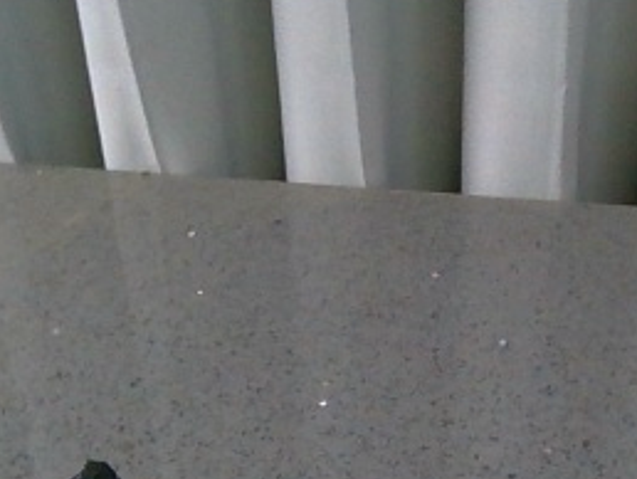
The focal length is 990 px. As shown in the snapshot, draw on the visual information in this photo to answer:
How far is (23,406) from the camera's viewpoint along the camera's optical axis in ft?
1.687

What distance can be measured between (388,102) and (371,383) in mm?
258

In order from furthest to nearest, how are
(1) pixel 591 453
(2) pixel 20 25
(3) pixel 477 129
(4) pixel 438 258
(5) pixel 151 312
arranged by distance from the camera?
(2) pixel 20 25
(3) pixel 477 129
(4) pixel 438 258
(5) pixel 151 312
(1) pixel 591 453

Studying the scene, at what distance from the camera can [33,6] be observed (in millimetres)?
735

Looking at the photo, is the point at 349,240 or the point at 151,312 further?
the point at 349,240

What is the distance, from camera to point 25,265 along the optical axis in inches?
25.40

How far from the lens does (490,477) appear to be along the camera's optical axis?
44.3 centimetres

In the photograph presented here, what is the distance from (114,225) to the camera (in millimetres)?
689

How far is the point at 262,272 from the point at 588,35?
262 millimetres

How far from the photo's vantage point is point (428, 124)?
2.348 ft

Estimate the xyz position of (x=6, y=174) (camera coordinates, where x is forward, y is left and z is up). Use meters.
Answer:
(0.775, 0.233, 0.048)

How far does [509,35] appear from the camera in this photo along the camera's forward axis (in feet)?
2.087

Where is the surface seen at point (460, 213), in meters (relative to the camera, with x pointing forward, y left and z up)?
(0.683, -0.100, 0.018)

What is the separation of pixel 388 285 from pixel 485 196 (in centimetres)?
14.8

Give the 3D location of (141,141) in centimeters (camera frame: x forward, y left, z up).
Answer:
(74.0, 12.6, 7.0)

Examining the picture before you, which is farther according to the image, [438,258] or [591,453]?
[438,258]

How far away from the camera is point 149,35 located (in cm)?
69.0

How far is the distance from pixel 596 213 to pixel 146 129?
325 millimetres

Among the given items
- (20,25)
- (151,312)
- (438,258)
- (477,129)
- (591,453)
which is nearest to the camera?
(591,453)

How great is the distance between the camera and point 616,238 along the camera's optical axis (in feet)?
2.111

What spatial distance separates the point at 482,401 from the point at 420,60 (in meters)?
0.286

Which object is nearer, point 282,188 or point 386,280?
point 386,280

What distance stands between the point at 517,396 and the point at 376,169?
26.7 cm
